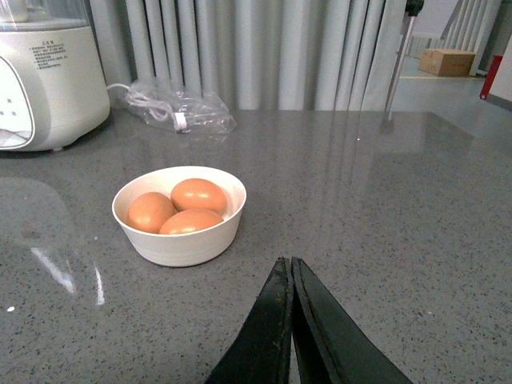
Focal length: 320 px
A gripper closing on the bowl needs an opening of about 10.5 centimetres.
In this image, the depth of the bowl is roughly 25.2 centimetres.
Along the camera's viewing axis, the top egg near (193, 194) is 30.9 centimetres out.
